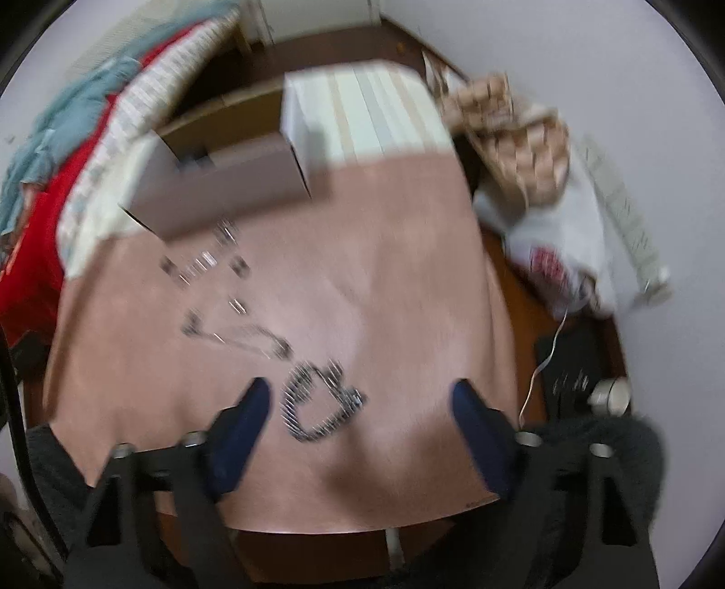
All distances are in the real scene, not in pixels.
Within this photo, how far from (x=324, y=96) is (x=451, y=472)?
0.449m

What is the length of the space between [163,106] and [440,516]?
0.953 meters

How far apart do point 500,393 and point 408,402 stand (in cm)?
7.6

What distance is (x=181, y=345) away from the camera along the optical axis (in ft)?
0.733

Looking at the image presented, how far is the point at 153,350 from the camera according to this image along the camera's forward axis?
22.5 centimetres

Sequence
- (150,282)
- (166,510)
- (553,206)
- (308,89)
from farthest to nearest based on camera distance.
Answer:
(553,206) → (308,89) → (150,282) → (166,510)

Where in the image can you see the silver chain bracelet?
(317, 403)

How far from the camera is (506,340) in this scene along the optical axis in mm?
221

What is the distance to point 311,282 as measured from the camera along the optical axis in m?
0.227

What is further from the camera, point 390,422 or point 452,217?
point 452,217

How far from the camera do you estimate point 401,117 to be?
27.6 centimetres

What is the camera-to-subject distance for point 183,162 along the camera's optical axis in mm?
268

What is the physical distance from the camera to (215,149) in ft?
0.877

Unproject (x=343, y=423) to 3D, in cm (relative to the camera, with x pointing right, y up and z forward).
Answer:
(-1.2, -8.6, 19.4)

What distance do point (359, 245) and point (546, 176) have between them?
545 mm

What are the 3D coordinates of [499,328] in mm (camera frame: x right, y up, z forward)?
(120, -18, 221)

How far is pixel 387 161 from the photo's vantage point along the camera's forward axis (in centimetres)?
25.8

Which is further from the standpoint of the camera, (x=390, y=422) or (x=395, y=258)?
(x=395, y=258)
